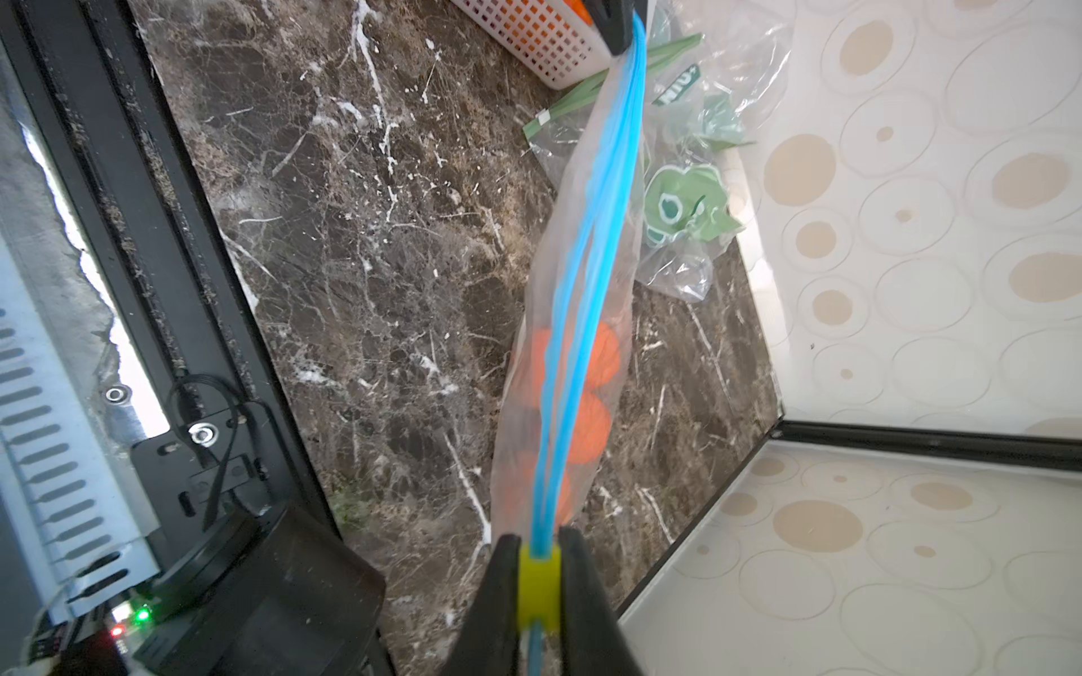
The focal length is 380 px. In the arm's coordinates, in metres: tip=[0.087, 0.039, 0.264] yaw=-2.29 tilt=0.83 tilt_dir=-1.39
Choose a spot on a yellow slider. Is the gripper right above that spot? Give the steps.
Yellow slider: pixel (539, 585)
Where the gripper would land: (363, 445)
Offset right in the image ≈ -0.010 m (measured parallel to the ground, though from here the point appears right of the landing spot)
Offset up in the image ≈ -0.001 m
Image right, in the arm's axes = (cos(yaw), sin(yaw)) = (cos(-2.29), sin(-2.29)) = (-0.659, -0.752)
Image up, in the arm's axes = (-sin(yaw), cos(yaw)) = (0.752, -0.659)
Move = offset right × image right + offset up × image up = -0.010 × (-0.659, -0.752) + (-0.001) × (0.752, -0.659) = (0.006, 0.008) m
New position = tip + move = (0.087, 0.039) + (0.006, 0.008) = (0.093, 0.047) m
Length of the move = √(0.006² + 0.008²) = 0.010 m
Lined up (within 0.02 m)? 0.010 < 0.02, so yes
